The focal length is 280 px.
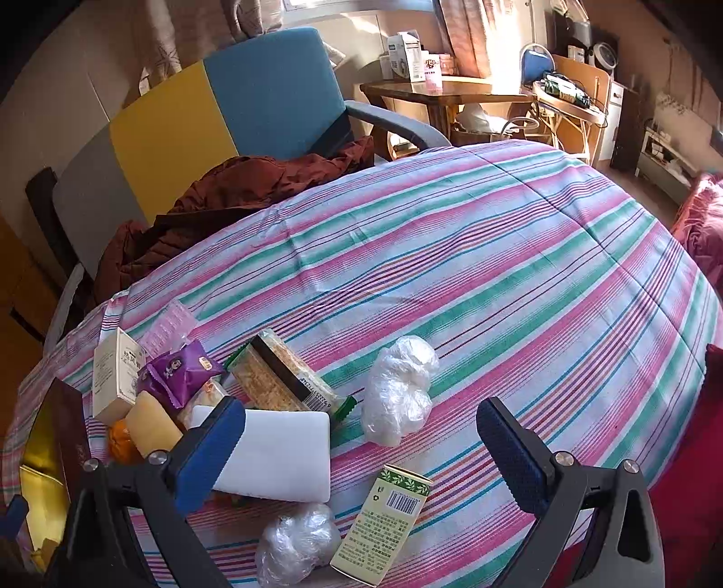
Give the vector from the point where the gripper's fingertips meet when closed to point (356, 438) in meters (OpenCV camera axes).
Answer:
(-0.003, 0.047, 0.050)

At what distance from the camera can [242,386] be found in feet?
0.66

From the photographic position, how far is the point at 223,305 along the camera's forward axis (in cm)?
27.7

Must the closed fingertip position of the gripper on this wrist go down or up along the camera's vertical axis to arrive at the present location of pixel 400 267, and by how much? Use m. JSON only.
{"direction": "up", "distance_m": 0.084}

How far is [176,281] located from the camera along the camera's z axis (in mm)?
324

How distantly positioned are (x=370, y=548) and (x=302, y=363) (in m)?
0.14

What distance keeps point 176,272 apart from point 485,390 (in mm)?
405

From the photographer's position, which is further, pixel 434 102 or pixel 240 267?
pixel 434 102

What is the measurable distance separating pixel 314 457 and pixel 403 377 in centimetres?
7.2

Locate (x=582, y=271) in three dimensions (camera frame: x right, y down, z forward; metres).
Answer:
(0.230, -0.047, 0.218)

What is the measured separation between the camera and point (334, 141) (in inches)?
30.60

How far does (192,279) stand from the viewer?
1.032 feet

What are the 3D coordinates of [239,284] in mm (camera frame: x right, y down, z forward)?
(-135, -36, 290)

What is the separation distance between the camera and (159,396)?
0.19m

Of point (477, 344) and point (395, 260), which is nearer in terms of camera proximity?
point (477, 344)

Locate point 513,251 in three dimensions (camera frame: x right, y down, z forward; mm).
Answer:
(157, -67, 250)

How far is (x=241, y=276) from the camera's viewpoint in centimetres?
29.6

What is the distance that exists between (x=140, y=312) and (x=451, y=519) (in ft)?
1.41

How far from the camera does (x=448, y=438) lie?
166 mm

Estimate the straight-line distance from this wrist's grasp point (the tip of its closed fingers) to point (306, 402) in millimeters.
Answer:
68

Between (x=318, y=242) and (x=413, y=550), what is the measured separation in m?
0.30

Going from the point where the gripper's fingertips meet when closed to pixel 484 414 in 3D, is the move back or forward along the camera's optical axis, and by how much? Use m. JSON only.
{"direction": "back", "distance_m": 0.030}

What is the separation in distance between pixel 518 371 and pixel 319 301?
182mm

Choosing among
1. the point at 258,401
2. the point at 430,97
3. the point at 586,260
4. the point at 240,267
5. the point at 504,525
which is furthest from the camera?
the point at 430,97

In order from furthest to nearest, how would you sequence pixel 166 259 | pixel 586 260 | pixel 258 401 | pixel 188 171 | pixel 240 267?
pixel 188 171
pixel 166 259
pixel 240 267
pixel 586 260
pixel 258 401

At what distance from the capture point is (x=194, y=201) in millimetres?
429

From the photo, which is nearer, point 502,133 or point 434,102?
point 434,102
